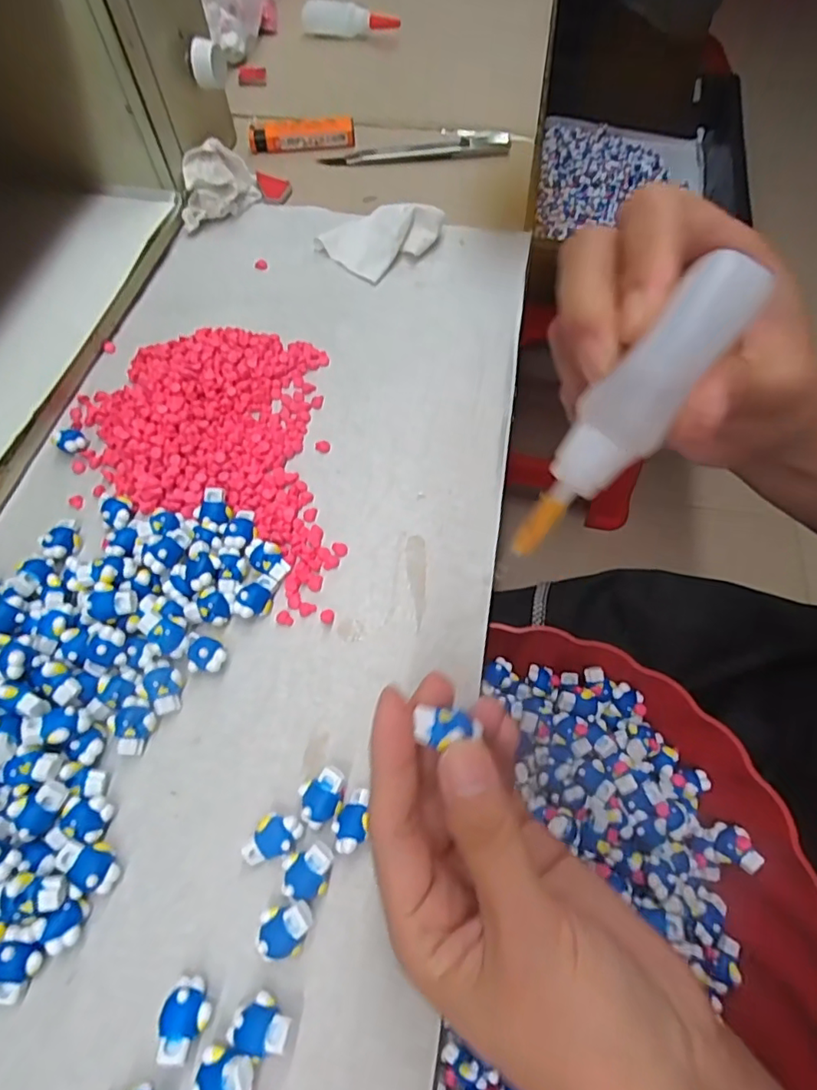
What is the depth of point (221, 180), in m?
0.362
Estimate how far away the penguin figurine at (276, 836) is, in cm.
20.6
